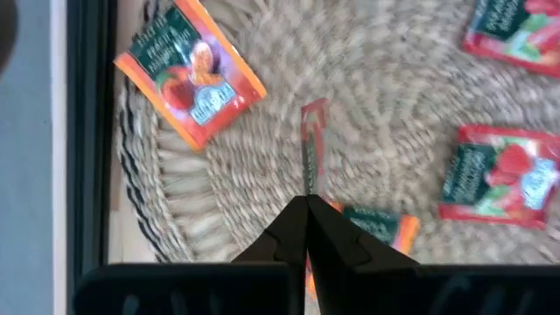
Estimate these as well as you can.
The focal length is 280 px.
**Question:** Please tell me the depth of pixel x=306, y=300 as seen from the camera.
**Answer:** roughly 217 millimetres

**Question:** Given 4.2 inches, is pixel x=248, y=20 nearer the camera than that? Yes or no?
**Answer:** no

